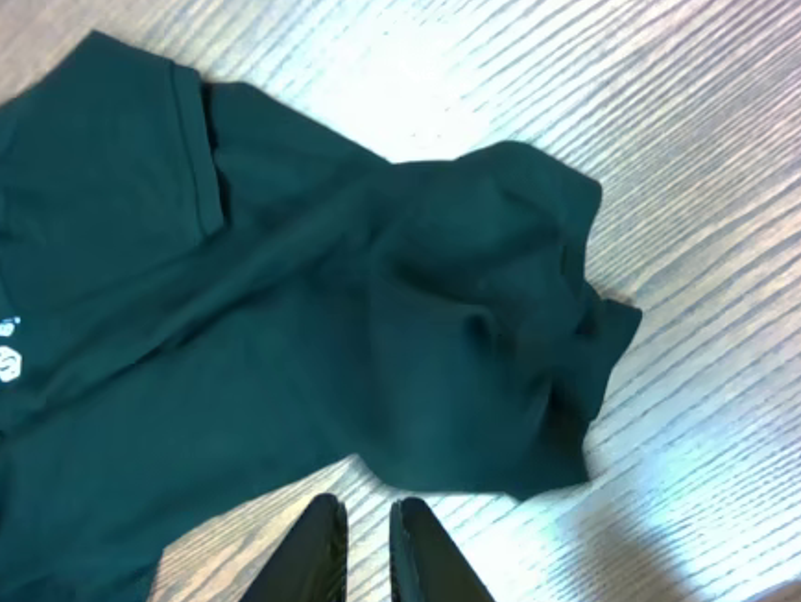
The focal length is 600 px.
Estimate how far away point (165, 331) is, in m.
0.376
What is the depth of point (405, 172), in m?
0.337
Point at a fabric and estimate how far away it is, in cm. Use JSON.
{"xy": [159, 303], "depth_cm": 37.6}
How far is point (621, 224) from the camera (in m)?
0.316
